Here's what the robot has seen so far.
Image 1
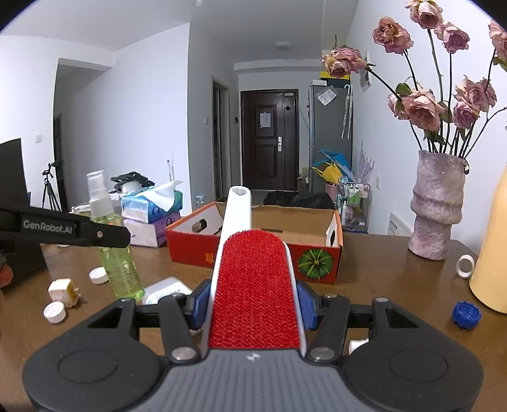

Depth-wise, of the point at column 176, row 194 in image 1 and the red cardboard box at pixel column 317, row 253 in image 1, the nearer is the red cardboard box at pixel column 317, row 253 in image 1.
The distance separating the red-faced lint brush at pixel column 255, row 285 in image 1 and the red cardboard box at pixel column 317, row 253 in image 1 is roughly 262 mm.
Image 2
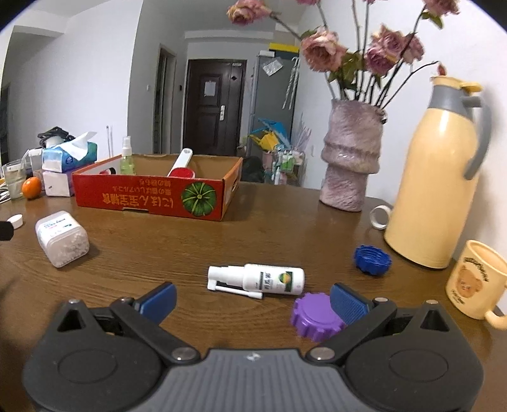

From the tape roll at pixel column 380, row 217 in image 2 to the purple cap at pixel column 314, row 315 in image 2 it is 332 mm.
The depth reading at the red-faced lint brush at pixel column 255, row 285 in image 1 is 123 mm.
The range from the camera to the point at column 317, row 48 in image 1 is 2995 mm.
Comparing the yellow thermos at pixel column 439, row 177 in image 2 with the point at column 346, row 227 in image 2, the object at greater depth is the point at column 346, row 227 in image 2.
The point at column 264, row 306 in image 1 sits 109 mm from the camera.
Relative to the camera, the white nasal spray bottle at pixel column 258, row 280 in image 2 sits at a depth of 229 mm.
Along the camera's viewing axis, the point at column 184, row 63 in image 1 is 2285 mm out.
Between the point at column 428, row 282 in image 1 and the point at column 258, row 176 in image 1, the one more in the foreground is the point at column 428, row 282 in image 1.
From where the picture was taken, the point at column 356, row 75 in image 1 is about 2081 mm away.
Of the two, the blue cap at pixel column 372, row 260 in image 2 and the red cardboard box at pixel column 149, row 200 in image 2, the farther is the red cardboard box.
